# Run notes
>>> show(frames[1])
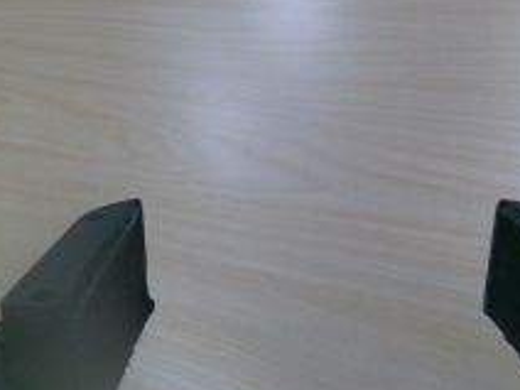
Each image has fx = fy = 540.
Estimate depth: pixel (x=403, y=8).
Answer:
13.3 inches.
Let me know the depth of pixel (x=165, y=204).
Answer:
8.8 inches.
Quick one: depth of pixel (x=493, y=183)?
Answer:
8.0 inches.
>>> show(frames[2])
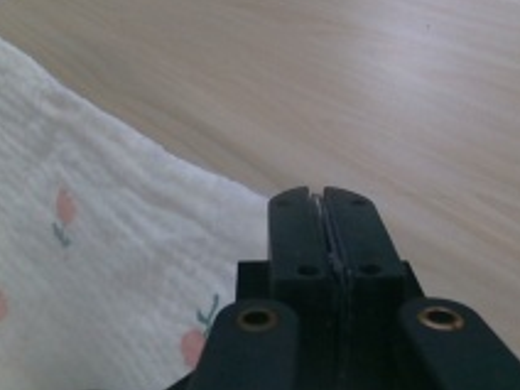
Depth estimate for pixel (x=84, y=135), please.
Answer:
7.9 inches.
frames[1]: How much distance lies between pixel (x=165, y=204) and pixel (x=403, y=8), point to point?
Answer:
8.3 inches.
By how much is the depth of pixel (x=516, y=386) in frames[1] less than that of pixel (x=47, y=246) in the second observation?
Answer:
3.2 inches.
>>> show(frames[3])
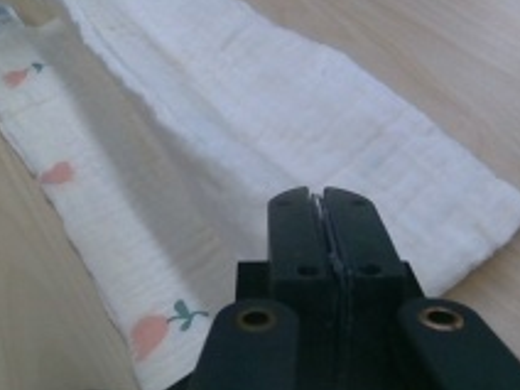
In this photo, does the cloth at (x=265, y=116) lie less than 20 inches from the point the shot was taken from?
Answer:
Yes.
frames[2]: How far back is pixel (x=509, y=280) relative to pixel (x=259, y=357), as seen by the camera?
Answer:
6.1 inches.
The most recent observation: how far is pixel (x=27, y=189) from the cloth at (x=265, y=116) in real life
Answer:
4.4 inches.
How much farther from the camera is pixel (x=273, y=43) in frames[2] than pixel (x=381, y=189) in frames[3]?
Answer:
7.6 inches.
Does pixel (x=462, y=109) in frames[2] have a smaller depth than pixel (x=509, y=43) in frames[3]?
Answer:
No.
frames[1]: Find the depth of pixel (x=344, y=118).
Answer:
9.9 inches.
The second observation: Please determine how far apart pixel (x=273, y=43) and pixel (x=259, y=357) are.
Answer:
13.3 inches.
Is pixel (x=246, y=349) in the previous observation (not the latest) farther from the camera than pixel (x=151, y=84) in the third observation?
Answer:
No.
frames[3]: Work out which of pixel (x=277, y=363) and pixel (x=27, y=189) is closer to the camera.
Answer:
Pixel (x=277, y=363).
